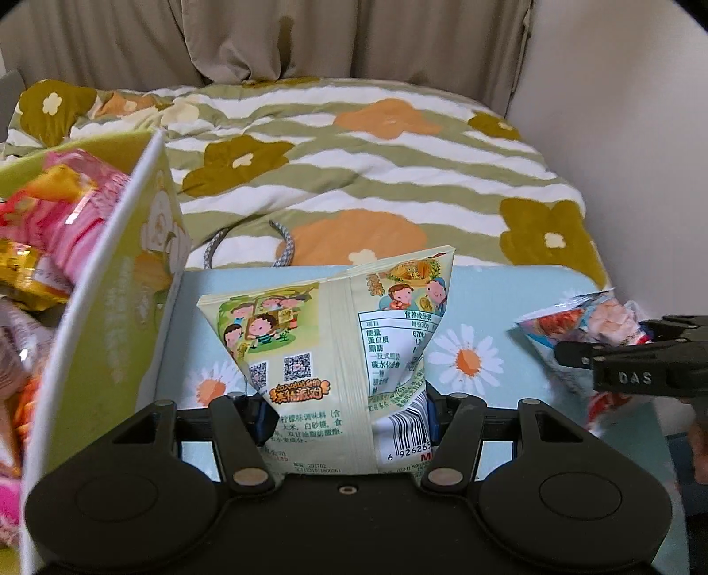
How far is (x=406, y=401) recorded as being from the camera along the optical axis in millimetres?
106

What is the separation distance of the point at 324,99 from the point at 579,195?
739mm

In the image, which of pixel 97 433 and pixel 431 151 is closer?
pixel 97 433

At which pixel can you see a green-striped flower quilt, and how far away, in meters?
(354, 168), 0.639 meters

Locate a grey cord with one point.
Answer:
[290, 247]

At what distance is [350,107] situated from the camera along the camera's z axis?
0.799 metres

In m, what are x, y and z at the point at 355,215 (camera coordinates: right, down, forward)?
(0.015, -0.164, 0.577)

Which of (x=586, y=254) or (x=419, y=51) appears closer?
(x=586, y=254)

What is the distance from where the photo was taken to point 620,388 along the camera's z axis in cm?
13.9

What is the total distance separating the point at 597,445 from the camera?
2.36 inches

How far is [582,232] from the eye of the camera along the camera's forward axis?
586 millimetres

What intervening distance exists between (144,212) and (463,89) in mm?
1369

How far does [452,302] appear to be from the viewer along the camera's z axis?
269 mm

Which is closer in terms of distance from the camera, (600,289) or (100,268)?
(100,268)

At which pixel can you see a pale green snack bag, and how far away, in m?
(336, 345), 0.110 m

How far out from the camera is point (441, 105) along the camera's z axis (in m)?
0.858

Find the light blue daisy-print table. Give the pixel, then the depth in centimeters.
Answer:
(486, 309), 26.7 centimeters

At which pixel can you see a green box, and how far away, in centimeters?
[110,283], 13.1 centimeters

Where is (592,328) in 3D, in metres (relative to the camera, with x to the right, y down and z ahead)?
(0.173, 0.016, 0.186)

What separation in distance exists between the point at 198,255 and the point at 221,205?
0.110 metres

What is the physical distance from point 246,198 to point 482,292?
0.452 meters

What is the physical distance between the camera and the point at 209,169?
2.134 feet
